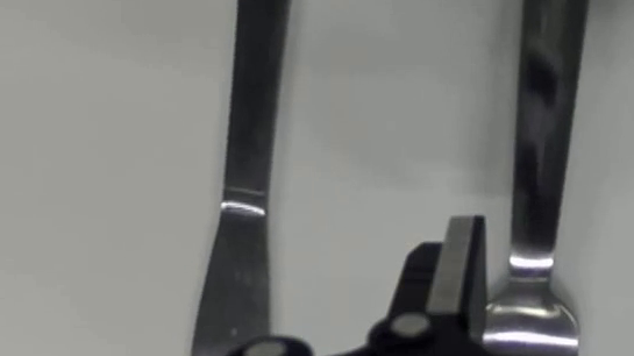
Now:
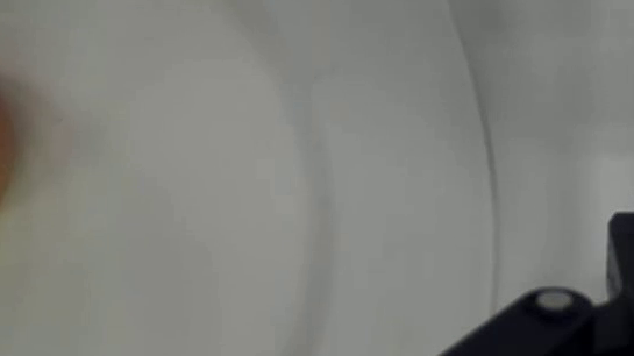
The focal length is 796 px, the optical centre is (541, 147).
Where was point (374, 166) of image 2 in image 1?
out of view
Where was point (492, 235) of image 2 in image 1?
out of view
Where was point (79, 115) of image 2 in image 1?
out of view
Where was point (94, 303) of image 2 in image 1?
out of view
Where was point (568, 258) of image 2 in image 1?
out of view
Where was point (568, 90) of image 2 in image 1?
out of view
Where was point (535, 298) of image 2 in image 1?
on the gripper
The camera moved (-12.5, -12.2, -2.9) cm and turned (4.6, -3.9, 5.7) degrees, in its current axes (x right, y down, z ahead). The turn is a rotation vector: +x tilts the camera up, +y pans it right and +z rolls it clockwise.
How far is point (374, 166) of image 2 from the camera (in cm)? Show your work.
Match in image 1: out of view, so can't triangulate
Depth by eye: about 17.9 cm
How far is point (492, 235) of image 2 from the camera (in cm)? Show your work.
Match in image 1: out of view, so can't triangulate
Depth by eye: about 17.3 cm
